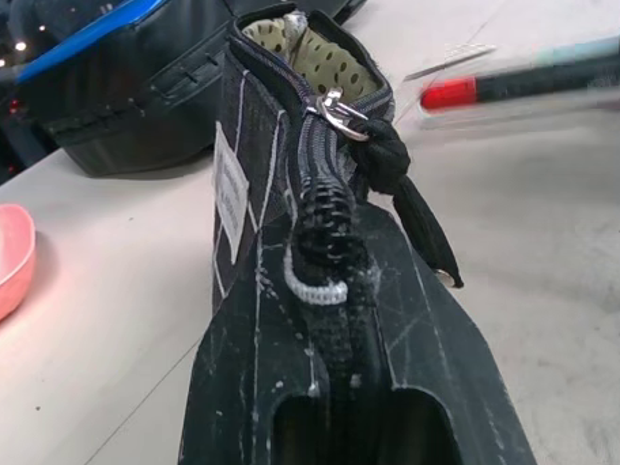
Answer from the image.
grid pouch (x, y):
(305, 238)
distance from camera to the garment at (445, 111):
No garment in view
